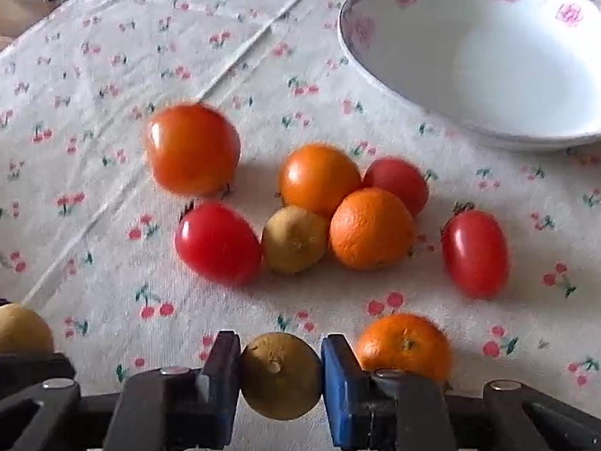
To bring the red cherry tomato at (217, 243) to the lone mandarin, should the robot move it toward the left or the right side of the image?
Right.
Could you work out how the lone mandarin at (406, 347) must move to reach the big orange-red tomato at (192, 148), in terms of the camera's left/right, up/down and forward/back? I need it in centimetres.
Left by 7.8 centimeters, up by 7.2 centimeters and forward by 5.7 centimeters.
Starting at the big orange-red tomato at (192, 148) in the picture, would you move down or up to reach the red cherry tomato at (217, 243)?
Down.
Is the big orange-red tomato at (192, 148) wider than 3 centimeters across?
Yes.
